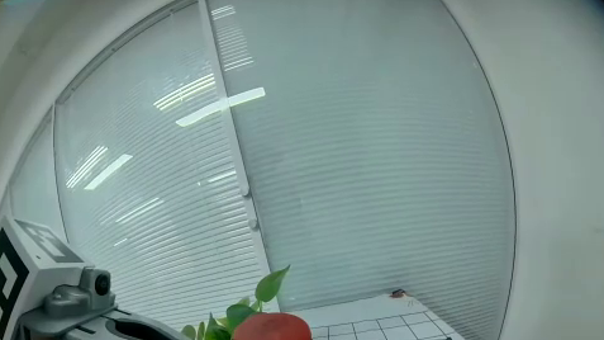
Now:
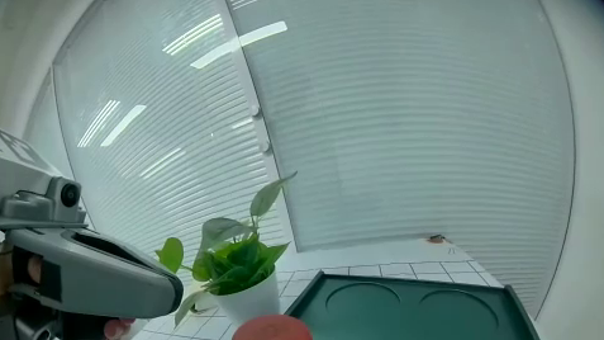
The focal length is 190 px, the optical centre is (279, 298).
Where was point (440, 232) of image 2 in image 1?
[400, 287]
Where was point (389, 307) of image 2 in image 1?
out of view
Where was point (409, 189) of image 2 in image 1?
[372, 255]
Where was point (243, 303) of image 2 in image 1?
out of view
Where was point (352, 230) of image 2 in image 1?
[327, 292]
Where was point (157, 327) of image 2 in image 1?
out of view
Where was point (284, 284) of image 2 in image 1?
out of view
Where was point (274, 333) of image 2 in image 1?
on the gripper
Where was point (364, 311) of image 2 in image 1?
out of view
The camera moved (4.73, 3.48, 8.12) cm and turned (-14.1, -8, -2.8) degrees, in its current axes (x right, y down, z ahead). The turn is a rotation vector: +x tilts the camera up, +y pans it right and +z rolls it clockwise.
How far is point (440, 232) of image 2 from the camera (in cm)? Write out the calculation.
Match in image 1: (400, 287)
Lens distortion: too large to triangulate
Depth ≈ 45.9 cm
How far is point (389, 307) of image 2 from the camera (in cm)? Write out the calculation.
Match in image 1: out of view, so can't triangulate
Depth ≈ 18.4 cm
